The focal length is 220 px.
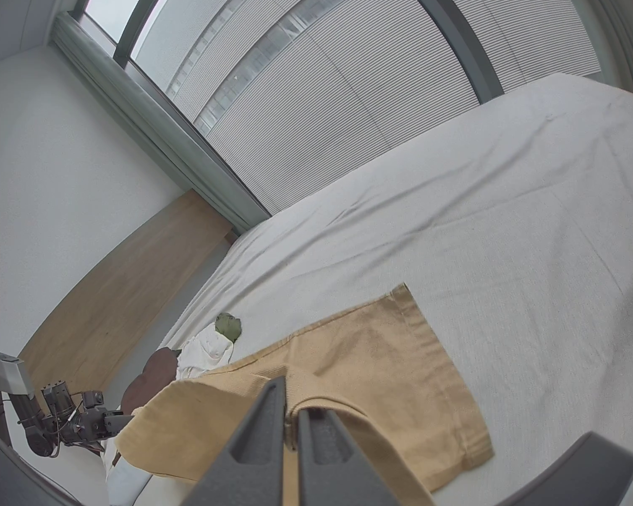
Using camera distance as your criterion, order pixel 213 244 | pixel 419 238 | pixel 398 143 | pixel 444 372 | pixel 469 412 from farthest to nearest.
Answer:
1. pixel 213 244
2. pixel 398 143
3. pixel 419 238
4. pixel 444 372
5. pixel 469 412

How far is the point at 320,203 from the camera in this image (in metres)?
0.877

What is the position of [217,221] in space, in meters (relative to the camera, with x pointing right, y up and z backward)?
(-0.643, 0.211, -1.329)

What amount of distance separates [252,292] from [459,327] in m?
0.539

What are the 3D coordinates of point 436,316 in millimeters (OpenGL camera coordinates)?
(146, -74, -243)

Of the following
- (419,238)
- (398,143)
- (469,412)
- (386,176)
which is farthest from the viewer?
(398,143)

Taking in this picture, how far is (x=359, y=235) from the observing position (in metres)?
0.494

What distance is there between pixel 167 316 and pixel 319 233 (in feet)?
2.949

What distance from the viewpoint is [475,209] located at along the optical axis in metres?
0.323

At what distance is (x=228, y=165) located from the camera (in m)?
1.267

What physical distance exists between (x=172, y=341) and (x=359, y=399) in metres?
0.828

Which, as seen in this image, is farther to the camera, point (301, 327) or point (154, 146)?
point (154, 146)

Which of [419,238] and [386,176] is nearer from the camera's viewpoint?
[419,238]

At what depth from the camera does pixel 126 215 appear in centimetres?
94.1

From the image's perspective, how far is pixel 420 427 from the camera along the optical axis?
153 millimetres

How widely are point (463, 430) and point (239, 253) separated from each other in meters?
1.092

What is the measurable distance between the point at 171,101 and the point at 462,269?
1.688 meters

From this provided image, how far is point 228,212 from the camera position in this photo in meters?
1.332

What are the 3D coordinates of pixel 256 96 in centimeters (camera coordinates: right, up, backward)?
(-29.5, 83.3, -99.0)

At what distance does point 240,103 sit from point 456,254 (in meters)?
1.259

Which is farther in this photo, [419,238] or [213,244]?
[213,244]

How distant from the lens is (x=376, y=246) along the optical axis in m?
0.424

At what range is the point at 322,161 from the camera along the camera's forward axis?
113.5cm
